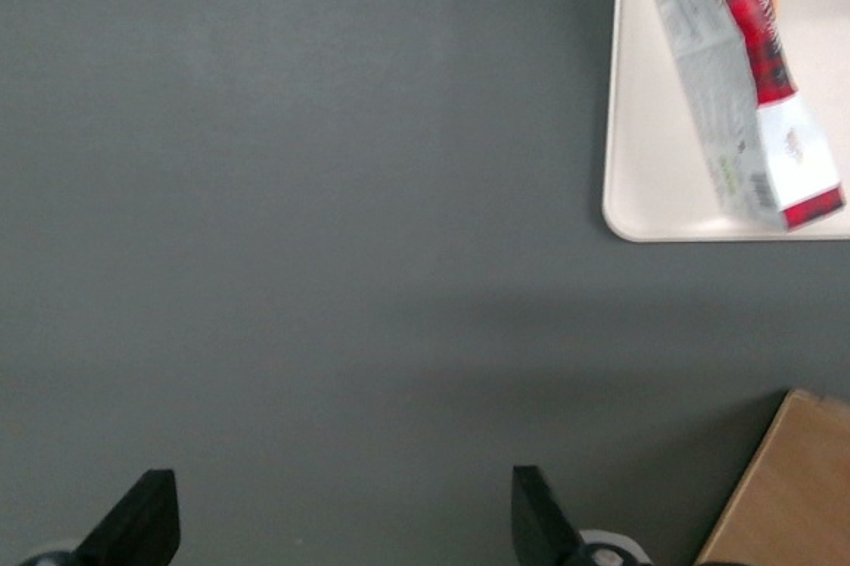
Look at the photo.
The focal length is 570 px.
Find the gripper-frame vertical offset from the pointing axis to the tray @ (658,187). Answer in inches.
Up by 3.2 in
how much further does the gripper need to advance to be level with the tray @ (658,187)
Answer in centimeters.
About 34.9 cm
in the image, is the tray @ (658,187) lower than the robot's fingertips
No
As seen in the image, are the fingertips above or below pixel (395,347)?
Below
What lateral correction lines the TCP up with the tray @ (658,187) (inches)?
Right by 10.0 in
